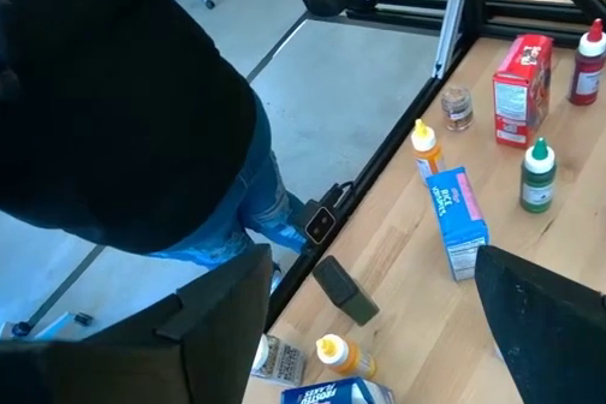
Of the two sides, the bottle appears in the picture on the right.
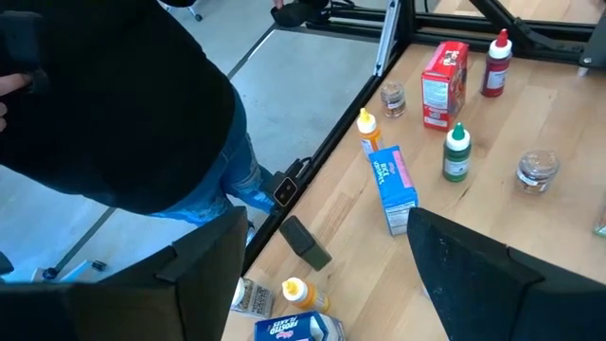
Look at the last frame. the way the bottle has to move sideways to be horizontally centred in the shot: left.
